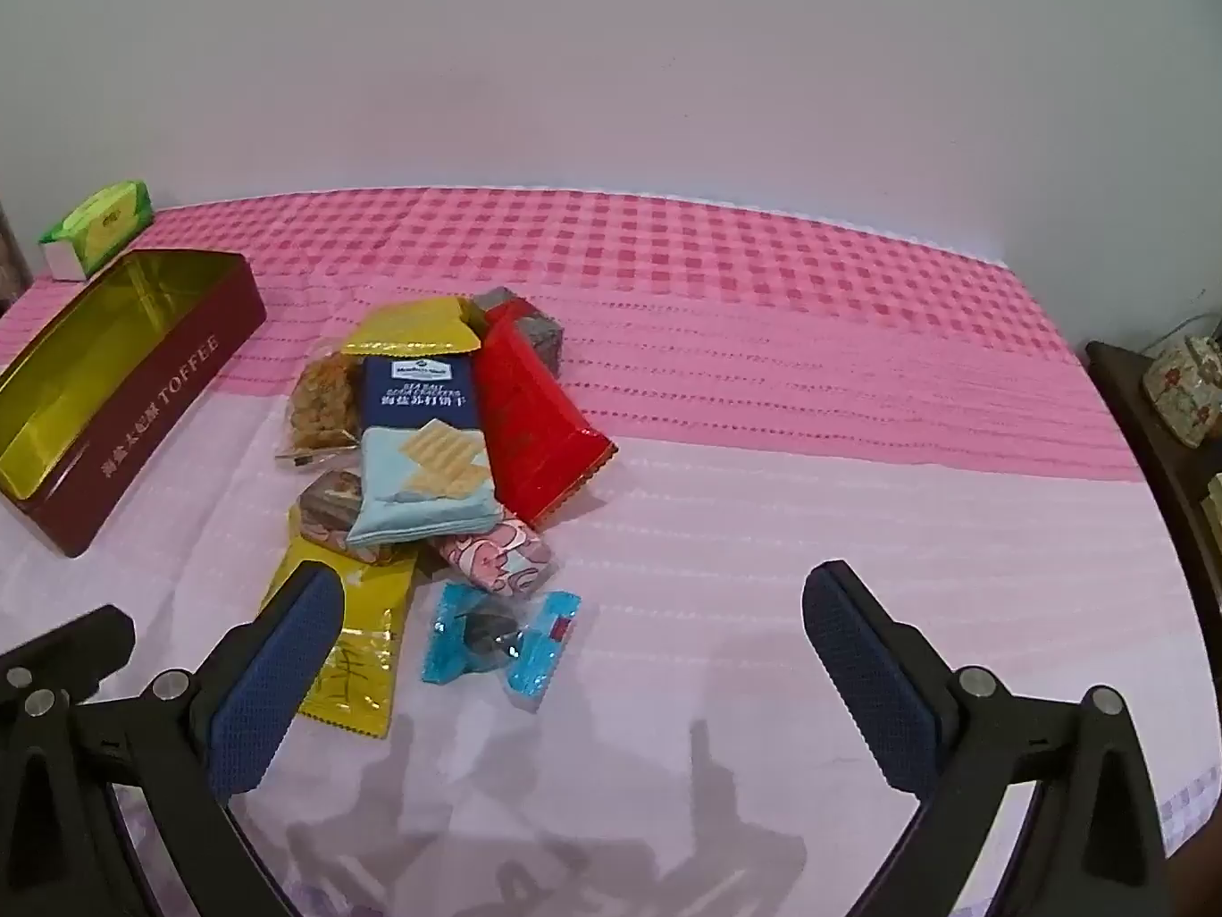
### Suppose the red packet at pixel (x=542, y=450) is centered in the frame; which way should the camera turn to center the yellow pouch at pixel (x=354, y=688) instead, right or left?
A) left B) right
A) left

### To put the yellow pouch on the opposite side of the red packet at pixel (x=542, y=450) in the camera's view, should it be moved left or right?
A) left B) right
B) right

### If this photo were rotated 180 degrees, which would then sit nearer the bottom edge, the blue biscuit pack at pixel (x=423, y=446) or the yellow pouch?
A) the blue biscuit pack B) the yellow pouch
A) the blue biscuit pack

